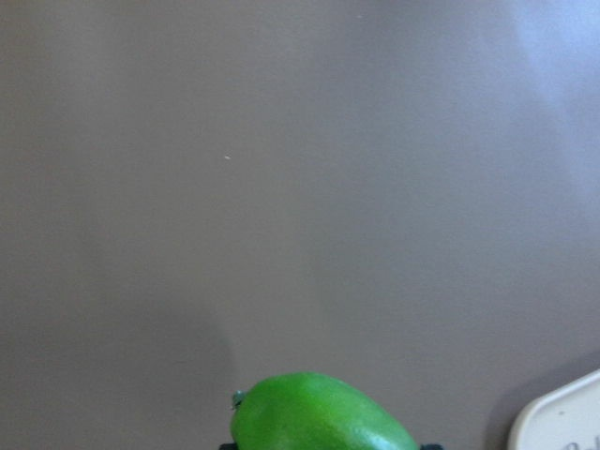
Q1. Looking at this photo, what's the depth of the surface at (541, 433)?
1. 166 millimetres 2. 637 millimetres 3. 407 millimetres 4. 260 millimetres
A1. 4

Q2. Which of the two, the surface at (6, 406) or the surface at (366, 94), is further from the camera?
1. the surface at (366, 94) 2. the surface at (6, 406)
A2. 1

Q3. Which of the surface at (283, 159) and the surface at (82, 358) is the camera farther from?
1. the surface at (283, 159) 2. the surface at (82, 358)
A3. 1

